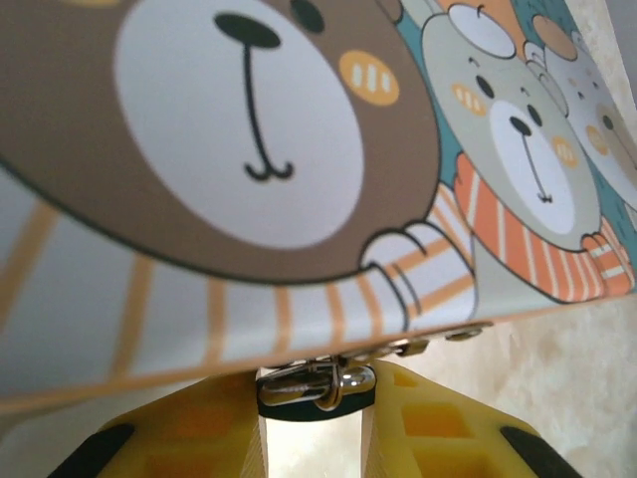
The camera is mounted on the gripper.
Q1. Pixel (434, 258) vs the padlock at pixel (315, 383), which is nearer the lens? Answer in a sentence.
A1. Of pixel (434, 258) and the padlock at pixel (315, 383), the camera is closer to pixel (434, 258).

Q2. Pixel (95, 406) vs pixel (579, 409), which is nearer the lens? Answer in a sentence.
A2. Of pixel (95, 406) and pixel (579, 409), the camera is closer to pixel (95, 406).

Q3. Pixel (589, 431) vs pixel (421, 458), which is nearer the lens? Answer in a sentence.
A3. Of pixel (589, 431) and pixel (421, 458), the camera is closer to pixel (421, 458).

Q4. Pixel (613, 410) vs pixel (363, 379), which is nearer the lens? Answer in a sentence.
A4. Of pixel (613, 410) and pixel (363, 379), the camera is closer to pixel (363, 379).

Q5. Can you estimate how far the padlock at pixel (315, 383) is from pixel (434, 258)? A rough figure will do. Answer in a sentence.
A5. From pixel (434, 258) to the padlock at pixel (315, 383) it is 38 millimetres.

